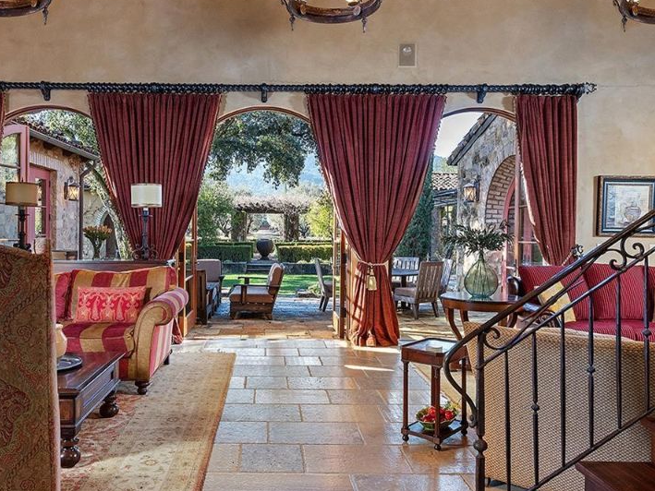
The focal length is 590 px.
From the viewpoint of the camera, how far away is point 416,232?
1422 centimetres

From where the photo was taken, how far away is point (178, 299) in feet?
15.2

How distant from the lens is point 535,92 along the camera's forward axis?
20.8ft

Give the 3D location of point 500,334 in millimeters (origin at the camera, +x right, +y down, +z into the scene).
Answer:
(744, 387, 2703)

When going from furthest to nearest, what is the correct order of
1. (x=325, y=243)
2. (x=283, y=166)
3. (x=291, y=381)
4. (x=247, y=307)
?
(x=325, y=243) → (x=283, y=166) → (x=247, y=307) → (x=291, y=381)

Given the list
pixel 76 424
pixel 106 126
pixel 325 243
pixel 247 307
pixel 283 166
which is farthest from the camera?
pixel 325 243

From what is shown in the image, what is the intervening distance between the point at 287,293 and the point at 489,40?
21.6 ft

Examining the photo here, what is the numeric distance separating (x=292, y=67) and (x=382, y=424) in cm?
390

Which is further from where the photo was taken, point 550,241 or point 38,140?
point 38,140

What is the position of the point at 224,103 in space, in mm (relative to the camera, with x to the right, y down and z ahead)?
(-1099, -1499, 6157)

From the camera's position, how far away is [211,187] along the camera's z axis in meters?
16.2

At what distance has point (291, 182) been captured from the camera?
1354cm

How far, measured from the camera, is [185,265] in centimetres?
655

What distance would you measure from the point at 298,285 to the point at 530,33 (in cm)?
800

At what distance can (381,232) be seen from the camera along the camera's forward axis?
6250mm

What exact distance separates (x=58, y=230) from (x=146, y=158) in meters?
4.55

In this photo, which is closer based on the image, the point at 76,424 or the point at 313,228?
the point at 76,424

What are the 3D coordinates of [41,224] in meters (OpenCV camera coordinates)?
(-4.47, -0.32, 8.84)

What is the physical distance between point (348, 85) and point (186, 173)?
1921 mm

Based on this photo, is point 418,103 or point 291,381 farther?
point 418,103

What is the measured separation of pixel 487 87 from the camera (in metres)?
6.31

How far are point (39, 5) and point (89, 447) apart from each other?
281cm

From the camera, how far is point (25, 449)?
1.57 m
